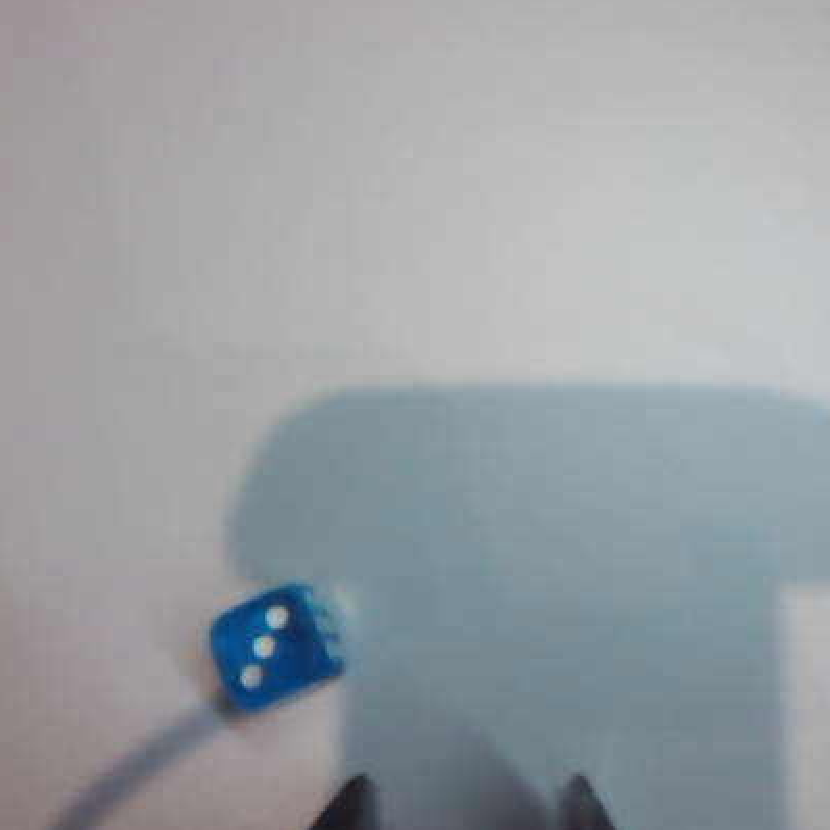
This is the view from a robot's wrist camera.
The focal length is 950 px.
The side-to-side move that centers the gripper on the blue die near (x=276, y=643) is 2.4 centimetres left.
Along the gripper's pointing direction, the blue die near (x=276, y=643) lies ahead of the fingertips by 1.6 centimetres.
